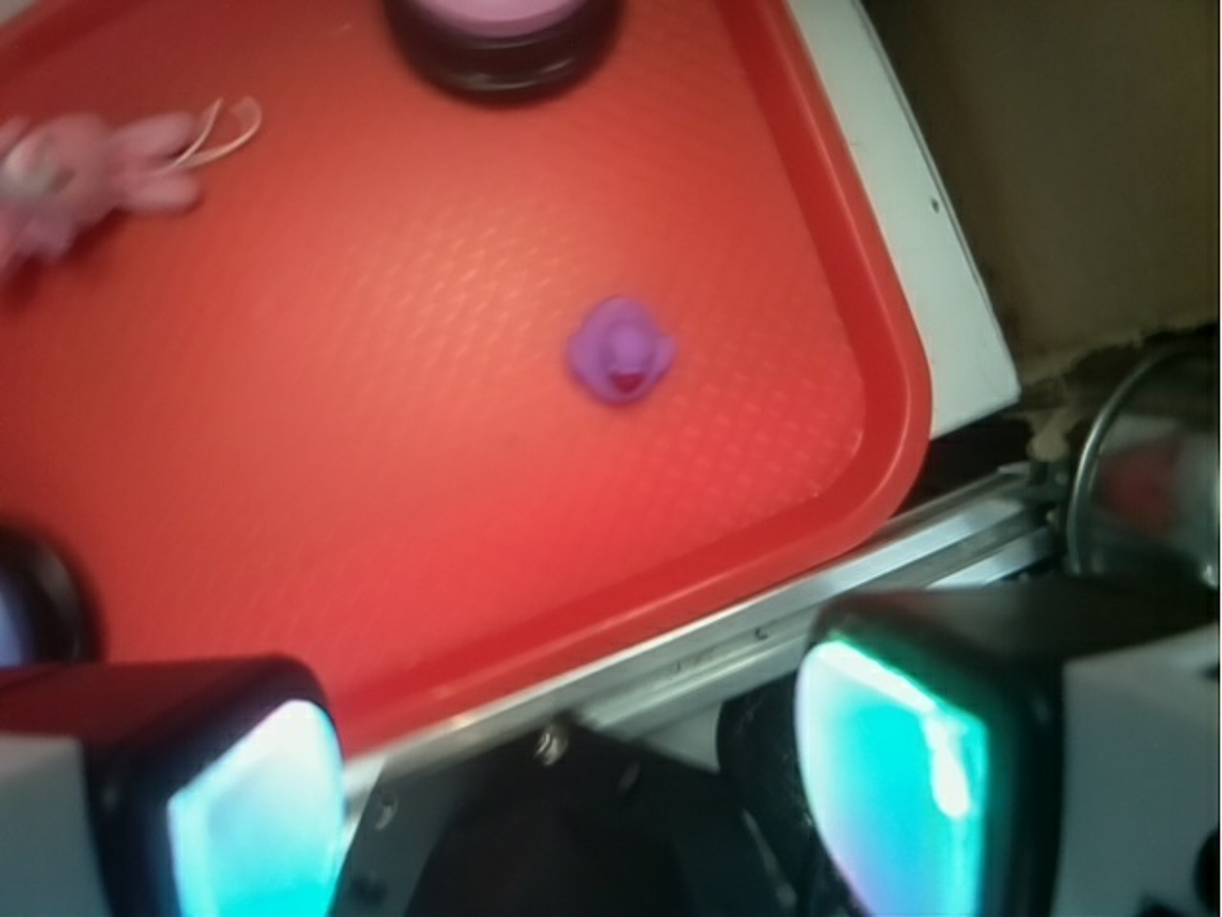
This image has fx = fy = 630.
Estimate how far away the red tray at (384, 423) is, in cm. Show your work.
True size: about 23.0 cm
Edges: (464, 104), (464, 709)
Size in the image = 709 - 104 = 605 px
Distance from the camera = focal length * true size / size in the image = 630 * 23.0 / 605 = 24.0 cm
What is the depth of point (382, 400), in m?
0.241
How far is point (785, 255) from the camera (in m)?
0.248
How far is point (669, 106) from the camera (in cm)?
24.7
